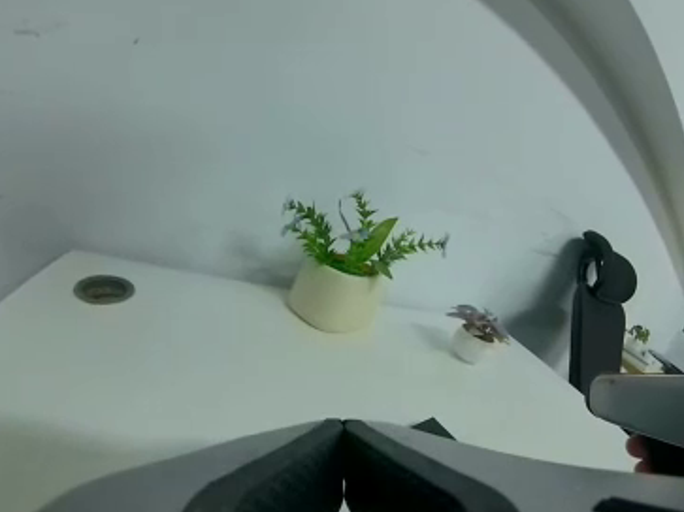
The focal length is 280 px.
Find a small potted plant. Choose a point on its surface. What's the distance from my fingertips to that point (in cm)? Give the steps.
Where the fingertips would meet: at (361, 411), depth ≈ 11.0 cm
Small potted plant: at (338, 285), depth ≈ 33.4 cm
Forward = object depth - fingertip depth = 33.4 - 11.0 = 22.4 cm
Right of the fingertips ≈ -1.2 cm
Down from the fingertips ≈ -4.9 cm
Straight-line distance = √(forward² + right² + down²) = √(22.4² + (-1.2)² + (-4.9)²) = 23.0 cm
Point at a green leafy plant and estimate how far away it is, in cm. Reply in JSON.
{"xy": [372, 249], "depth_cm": 37.0}
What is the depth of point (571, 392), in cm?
39.8
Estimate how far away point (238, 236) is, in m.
0.387
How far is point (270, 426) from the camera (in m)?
0.197
